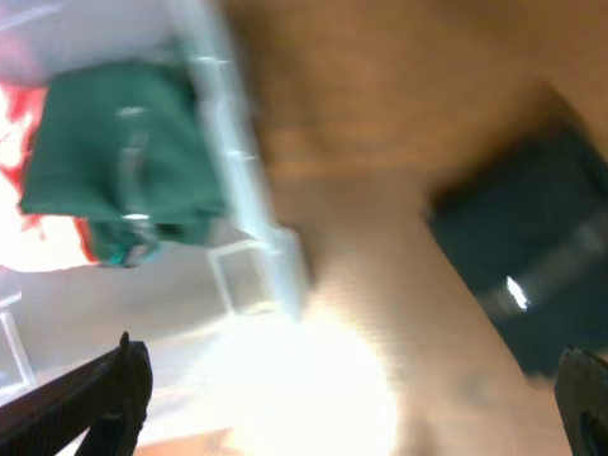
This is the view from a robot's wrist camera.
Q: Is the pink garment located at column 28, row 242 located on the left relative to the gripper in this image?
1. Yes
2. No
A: 1. Yes
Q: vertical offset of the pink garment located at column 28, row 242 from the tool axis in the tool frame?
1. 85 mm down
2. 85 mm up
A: 1. 85 mm down
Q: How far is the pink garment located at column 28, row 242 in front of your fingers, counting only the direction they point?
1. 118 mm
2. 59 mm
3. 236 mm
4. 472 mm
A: 3. 236 mm
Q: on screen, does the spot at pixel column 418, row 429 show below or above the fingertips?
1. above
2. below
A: 2. below
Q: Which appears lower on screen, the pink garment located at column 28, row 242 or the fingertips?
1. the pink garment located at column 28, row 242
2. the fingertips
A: 2. the fingertips
